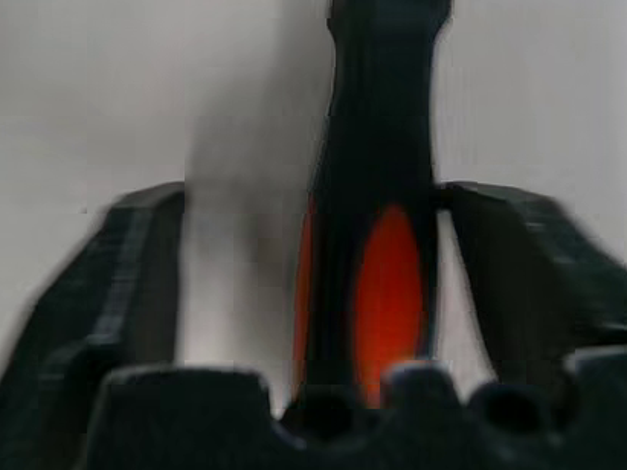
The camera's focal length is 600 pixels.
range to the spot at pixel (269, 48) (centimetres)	10.7
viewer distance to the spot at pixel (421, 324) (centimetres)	9.8
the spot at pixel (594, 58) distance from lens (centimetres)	12.1
